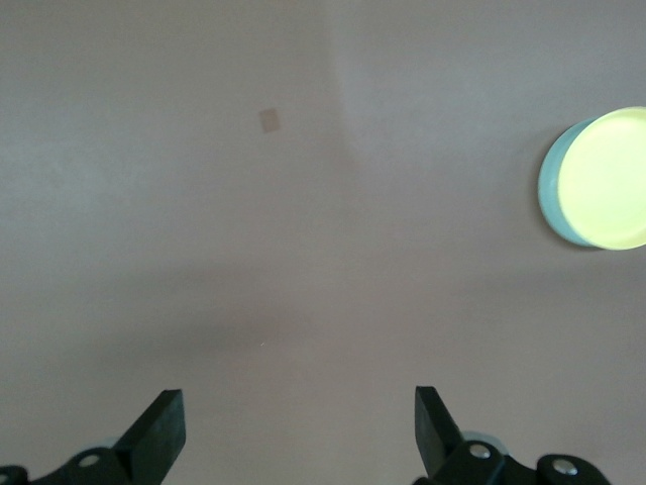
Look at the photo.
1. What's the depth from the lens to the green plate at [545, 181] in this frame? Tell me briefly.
Estimated at 21.2 inches.
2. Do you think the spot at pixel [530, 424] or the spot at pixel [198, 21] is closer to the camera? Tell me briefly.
The spot at pixel [198, 21] is the nearer one.
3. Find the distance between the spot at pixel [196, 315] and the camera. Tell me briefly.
Around 22.4 inches.
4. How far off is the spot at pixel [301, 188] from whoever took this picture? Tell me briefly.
The spot at pixel [301, 188] sits about 21.3 inches away.
